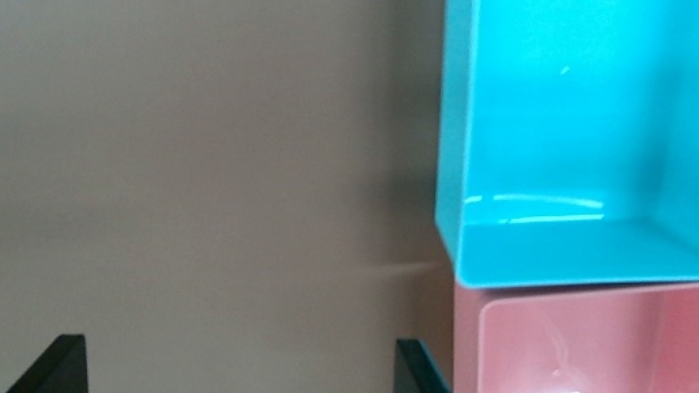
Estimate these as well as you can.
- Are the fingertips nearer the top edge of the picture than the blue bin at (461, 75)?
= no
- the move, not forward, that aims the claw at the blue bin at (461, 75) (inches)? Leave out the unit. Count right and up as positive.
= (+6.0, +3.7)
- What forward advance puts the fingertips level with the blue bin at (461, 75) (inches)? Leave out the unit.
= 10.0
